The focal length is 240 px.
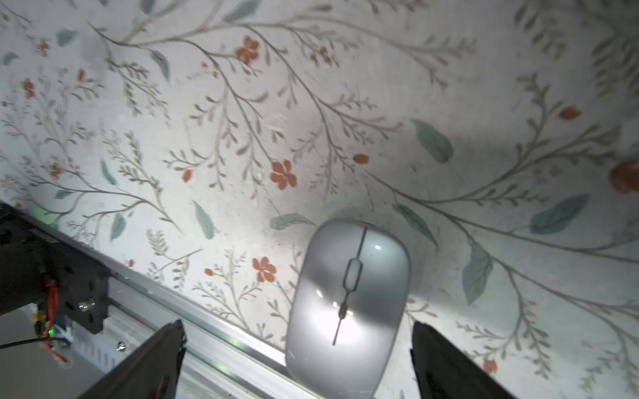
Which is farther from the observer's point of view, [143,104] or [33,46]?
[33,46]

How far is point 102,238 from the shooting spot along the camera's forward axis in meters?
0.21

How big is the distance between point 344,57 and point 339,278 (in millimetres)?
110

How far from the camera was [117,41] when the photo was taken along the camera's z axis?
173 millimetres

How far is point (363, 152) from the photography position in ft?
0.45

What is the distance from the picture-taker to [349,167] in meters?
0.14

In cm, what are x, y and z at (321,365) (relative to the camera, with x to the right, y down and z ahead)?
(0.0, 8.6, 13.5)

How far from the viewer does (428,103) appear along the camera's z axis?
0.12 metres

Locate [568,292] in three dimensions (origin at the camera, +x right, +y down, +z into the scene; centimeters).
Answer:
(11.3, 3.9, 12.0)

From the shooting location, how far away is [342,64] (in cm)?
13.2

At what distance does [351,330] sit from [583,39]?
154 millimetres

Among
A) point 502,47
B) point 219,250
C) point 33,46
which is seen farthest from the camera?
point 33,46

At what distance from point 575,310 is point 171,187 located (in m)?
0.24

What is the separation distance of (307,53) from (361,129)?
0.165 ft

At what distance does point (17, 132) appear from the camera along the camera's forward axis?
227 mm

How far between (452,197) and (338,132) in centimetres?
6.6

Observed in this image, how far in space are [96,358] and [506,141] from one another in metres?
0.39

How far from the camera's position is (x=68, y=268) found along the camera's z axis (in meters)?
0.22

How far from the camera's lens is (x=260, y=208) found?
159 millimetres

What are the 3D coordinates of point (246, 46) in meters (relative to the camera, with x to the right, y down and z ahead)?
(-0.045, -0.088, 0.145)

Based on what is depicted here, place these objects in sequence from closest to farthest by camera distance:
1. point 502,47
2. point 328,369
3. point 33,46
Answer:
1. point 502,47
2. point 328,369
3. point 33,46

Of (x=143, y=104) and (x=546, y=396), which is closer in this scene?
(x=546, y=396)

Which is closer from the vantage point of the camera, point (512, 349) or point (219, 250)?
point (512, 349)
